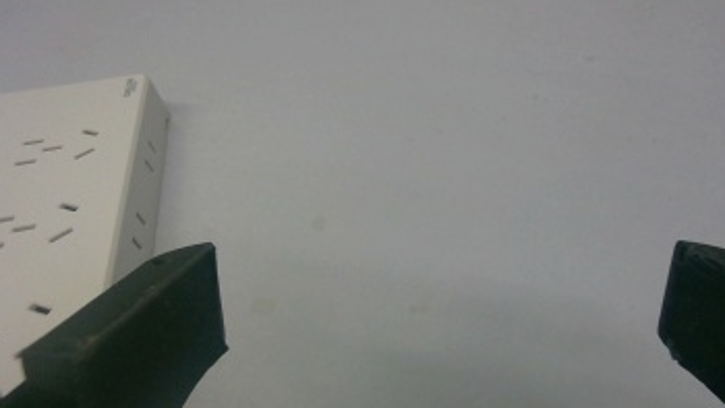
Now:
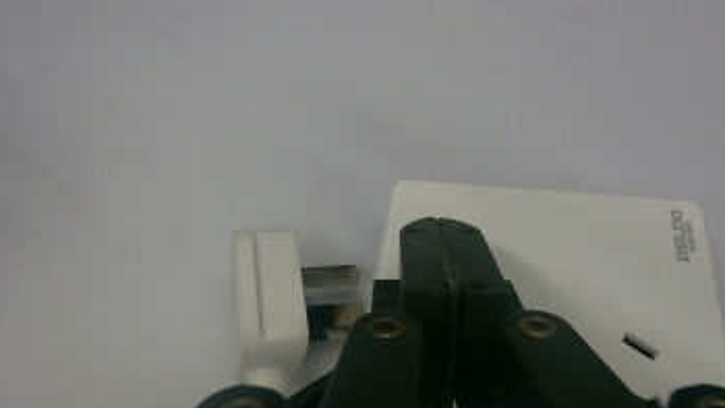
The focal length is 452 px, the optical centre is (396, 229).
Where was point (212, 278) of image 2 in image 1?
out of view
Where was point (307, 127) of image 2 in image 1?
out of view
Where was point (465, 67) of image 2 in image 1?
[63, 60]
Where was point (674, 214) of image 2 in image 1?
[128, 80]
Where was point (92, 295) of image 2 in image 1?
out of view
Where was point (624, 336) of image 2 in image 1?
[83, 130]
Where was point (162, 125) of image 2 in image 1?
out of view
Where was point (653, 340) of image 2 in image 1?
[98, 128]
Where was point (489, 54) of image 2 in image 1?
[82, 52]
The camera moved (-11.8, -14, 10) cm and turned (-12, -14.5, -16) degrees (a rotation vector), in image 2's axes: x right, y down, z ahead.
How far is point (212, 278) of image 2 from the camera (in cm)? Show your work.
Match in image 1: out of view, so can't triangulate
Depth by eye ≈ 15.0 cm
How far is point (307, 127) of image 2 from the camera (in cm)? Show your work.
Match in image 1: out of view, so can't triangulate
Depth by eye ≈ 17.5 cm
